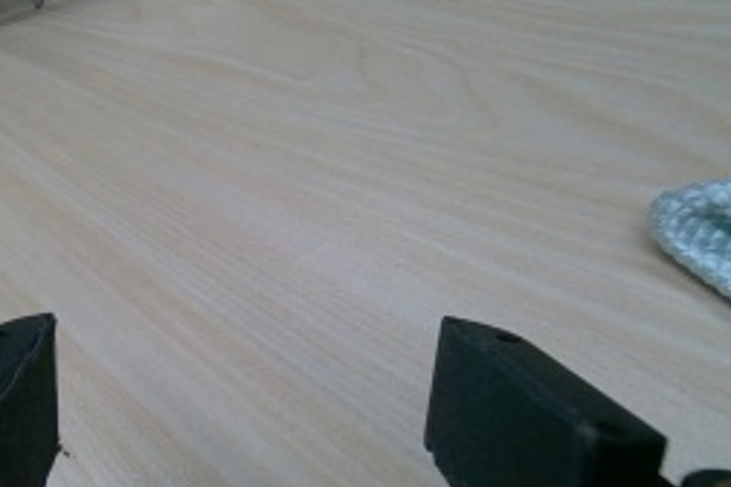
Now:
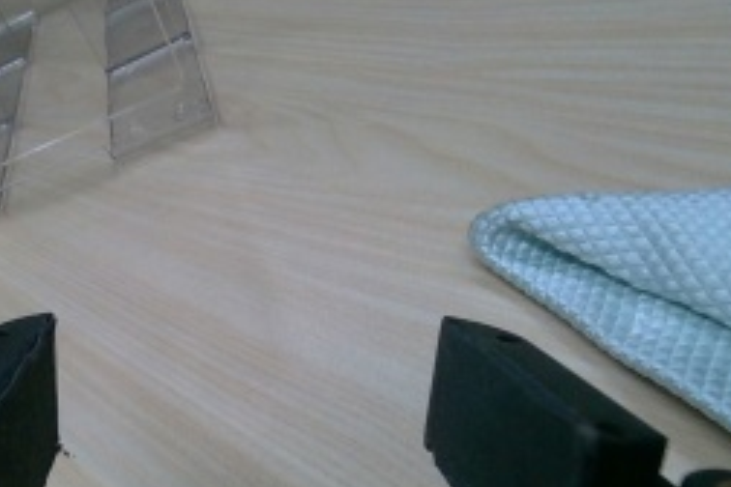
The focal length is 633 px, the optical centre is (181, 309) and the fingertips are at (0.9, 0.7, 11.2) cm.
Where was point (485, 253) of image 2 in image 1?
[670, 239]
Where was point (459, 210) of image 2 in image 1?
[627, 184]
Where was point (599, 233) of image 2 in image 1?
out of view
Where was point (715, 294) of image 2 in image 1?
out of view
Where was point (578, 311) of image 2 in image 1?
out of view
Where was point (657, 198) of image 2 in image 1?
out of view
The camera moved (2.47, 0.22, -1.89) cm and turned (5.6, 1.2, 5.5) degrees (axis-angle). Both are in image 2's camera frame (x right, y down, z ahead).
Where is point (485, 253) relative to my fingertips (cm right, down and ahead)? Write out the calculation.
In image 1: (670, 239)
Lens distortion: small
With the camera's turn undone = (670, 239) rotated by (-5.6, -1.2, -5.5) degrees = (639, 257)
Shift in x = 639 - 485 = 154 px
Pixels from centre = 639 - 181 = 458 px
Depth = (focal length × move right - pixels from centre × move ahead) / shift = (633 × 2.47 - 458 × (-1.89)) / 154 = (1563.51 - (-865.62)) / 154 = 2429.13 / 154 = 15.8 cm
Right of the camera = (x - centre x) × depth / focal length = (485 - 181) × 15.8 / 633 = 7.6 cm
Down from the camera = (y - centre y) × depth / focal length = (253 - 309) × 15.8 / 633 = -1.4 cm
Offset = (right, down, depth) - fingertips = (7.6, -1.4, 15.8) - (0.9, 0.7, 11.2) = (6.7, -2.1, 4.6) cm
Between the fingers? no
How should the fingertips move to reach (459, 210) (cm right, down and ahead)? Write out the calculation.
In image 1: (627, 184)
Lens distortion: small
With the camera's turn undone = (627, 184) rotated by (-5.6, -1.2, -5.5) degrees = (589, 208)
Shift in x = 589 - 459 = 130 px
Pixels from centre = 589 - 181 = 408 px
Depth = (focal length × move right - pixels from centre × move ahead) / shift = (633 × 2.47 - 408 × (-1.89)) / 130 = (1563.51 - (-771.12)) / 130 = 2334.63 / 130 = 18.0 cm
Right of the camera = (x - centre x) × depth / focal length = (459 - 181) × 18.0 / 633 = 7.9 cm
Down from the camera = (y - centre y) × depth / focal length = (210 - 309) × 18.0 / 633 = -2.8 cm
Offset = (right, down, depth) - fingertips = (7.9, -2.8, 18.0) - (0.9, 0.7, 11.2) = (7.0, -3.5, 6.8) cm
Between the fingers? no
